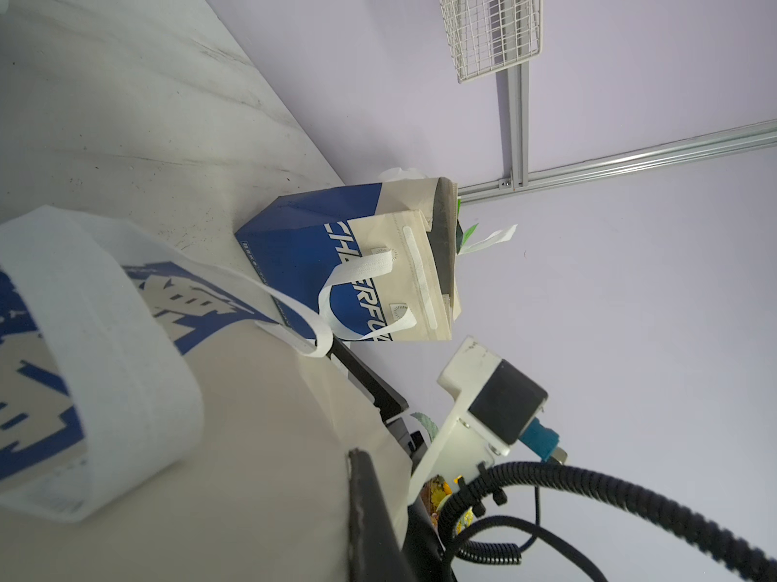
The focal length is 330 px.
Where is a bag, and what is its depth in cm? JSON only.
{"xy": [352, 249], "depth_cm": 39.6}
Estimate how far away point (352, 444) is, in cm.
13.8
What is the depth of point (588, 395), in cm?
60.7
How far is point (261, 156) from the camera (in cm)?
53.1
